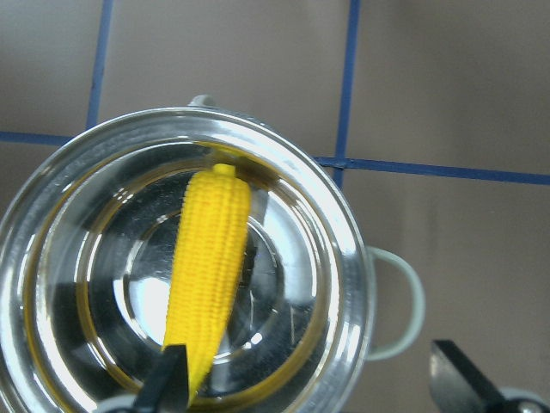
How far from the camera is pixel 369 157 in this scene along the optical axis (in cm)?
38.2

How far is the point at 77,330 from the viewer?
29.7cm

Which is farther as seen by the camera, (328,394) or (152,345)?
(152,345)

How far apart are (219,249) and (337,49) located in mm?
238

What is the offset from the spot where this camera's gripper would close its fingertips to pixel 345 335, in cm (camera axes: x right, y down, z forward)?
(3.1, 2.2, 8.9)

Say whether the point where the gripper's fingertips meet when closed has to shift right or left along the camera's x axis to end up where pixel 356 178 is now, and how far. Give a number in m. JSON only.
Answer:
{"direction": "right", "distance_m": 0.064}

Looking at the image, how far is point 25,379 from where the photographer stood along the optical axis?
0.833 feet

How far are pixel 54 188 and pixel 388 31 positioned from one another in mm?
329

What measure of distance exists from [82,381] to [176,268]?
10.6 centimetres

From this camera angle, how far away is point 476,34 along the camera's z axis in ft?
1.285

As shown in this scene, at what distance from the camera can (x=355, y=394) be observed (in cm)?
36.6

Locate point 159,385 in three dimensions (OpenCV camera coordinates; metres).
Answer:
(-0.034, 0.052, 0.117)

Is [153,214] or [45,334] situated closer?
[45,334]

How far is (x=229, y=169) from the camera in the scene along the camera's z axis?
0.285m

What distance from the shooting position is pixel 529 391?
366mm

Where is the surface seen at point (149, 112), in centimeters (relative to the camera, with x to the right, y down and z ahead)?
(-8.1, -6.1, 25.6)

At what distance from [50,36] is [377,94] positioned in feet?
1.070

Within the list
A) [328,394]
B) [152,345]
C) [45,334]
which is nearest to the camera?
[328,394]

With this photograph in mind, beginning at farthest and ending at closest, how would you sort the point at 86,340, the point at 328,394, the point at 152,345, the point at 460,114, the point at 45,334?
the point at 460,114, the point at 152,345, the point at 86,340, the point at 45,334, the point at 328,394

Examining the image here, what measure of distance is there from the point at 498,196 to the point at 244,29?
29.3cm

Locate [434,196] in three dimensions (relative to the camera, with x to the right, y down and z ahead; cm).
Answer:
(15.0, -1.1, 37.9)

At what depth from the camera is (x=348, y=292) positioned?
0.817 feet

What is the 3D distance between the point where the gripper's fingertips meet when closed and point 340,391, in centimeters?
10.3

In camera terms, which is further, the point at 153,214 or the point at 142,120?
the point at 153,214

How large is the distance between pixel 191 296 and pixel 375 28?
0.307 m

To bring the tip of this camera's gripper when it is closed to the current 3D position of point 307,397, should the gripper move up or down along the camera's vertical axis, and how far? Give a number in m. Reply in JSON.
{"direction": "down", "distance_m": 0.064}

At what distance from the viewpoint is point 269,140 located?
254 millimetres
